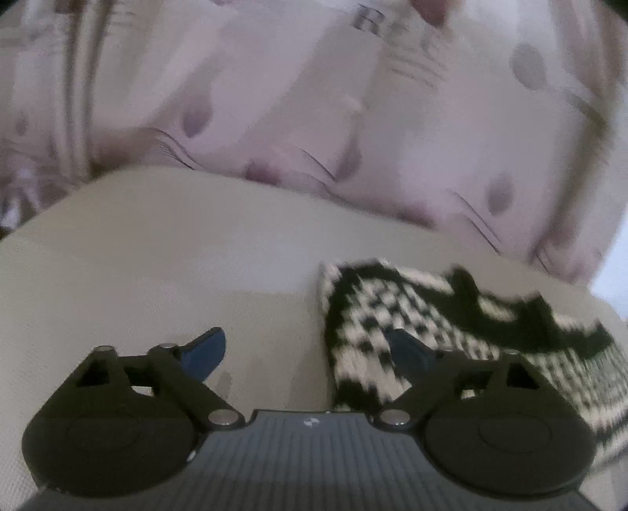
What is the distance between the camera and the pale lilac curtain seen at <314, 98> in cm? 37.5 centimeters
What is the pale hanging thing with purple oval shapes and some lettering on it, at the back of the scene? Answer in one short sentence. It looks like a patterned curtain.
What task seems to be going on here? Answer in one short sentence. The gripper seems to be handling or folding a knitted garment on a pale surface.
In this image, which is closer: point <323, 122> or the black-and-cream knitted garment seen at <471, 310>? The black-and-cream knitted garment seen at <471, 310>
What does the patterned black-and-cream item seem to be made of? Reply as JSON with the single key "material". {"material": "knitted fabric"}
